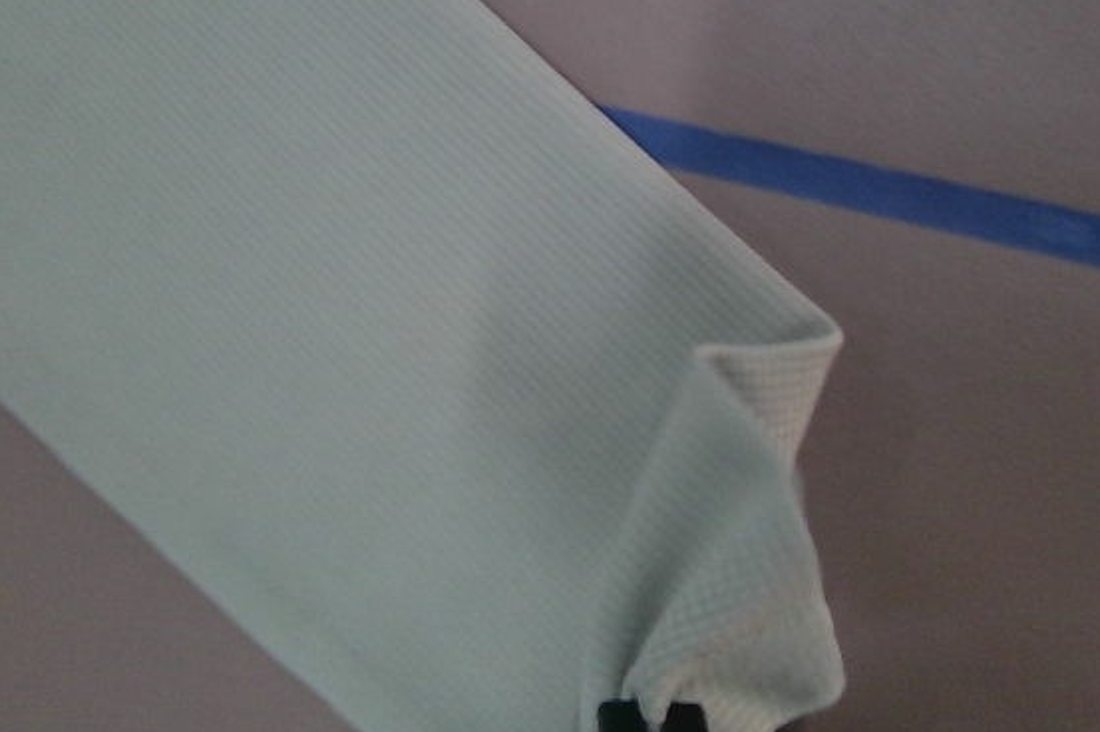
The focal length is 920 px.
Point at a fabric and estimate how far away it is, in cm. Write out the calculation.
Pixel: (321, 277)
Edge pixels: (131, 521), (546, 65)
Span in the image = √((546 − 131)² + (521 − 65)²) = 617 px
Actual span ≈ 14.4 cm
Depth = focal length × actual span / span in the image = 920 × 14.4 / 617 = 21.5 cm
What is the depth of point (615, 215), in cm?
20.0
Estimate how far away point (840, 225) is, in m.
0.192
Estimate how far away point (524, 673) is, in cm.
19.7
